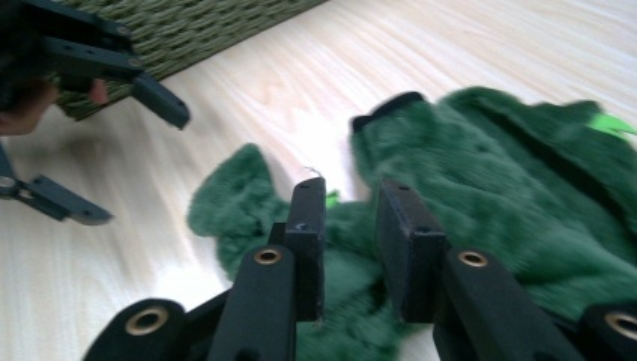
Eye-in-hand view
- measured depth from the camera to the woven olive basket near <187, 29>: 29 cm
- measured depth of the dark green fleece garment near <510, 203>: 15 cm
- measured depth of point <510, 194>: 16 cm
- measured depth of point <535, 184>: 17 cm
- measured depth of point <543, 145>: 18 cm
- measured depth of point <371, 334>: 14 cm
